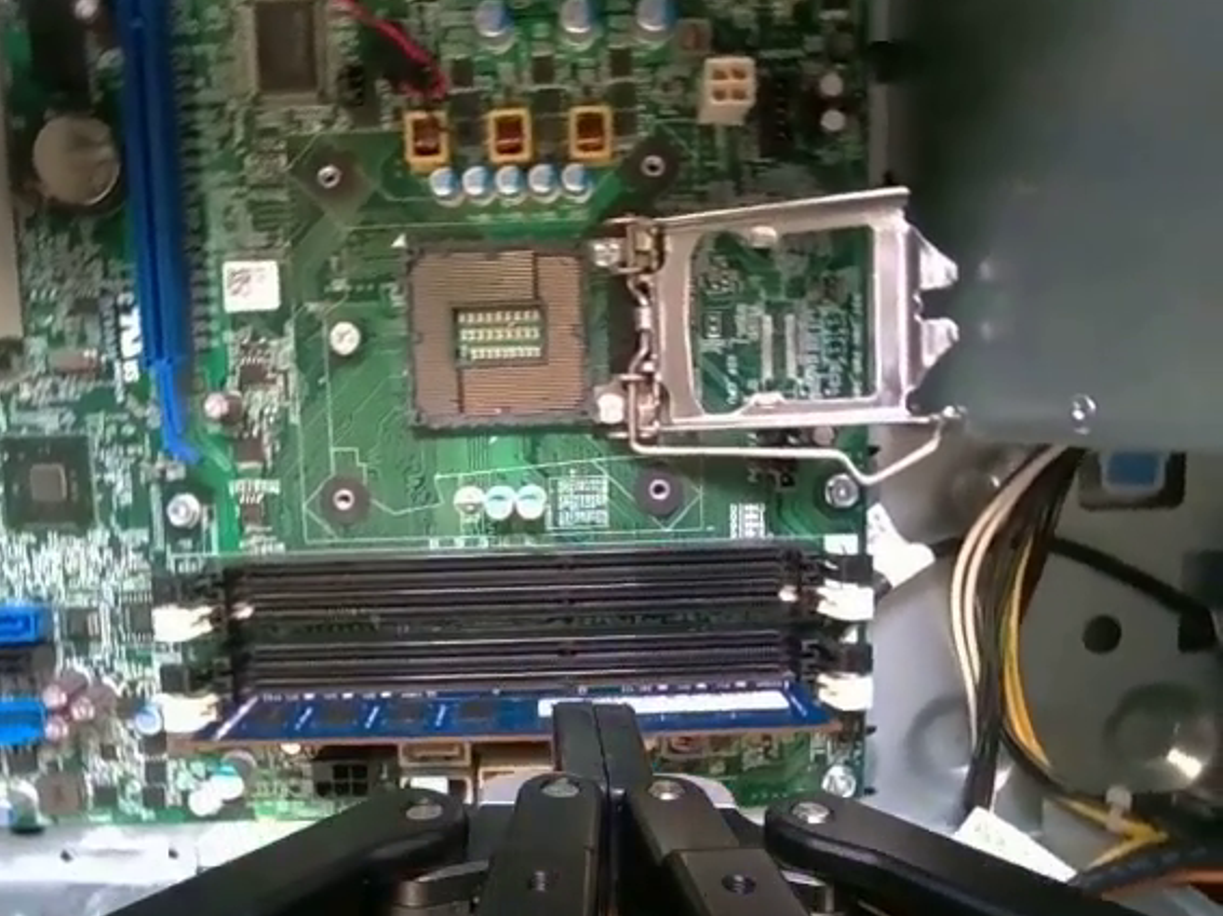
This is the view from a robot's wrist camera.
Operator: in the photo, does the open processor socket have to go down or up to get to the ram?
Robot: down
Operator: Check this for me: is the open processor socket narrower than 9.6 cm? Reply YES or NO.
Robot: YES
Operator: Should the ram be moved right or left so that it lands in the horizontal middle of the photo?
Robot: right
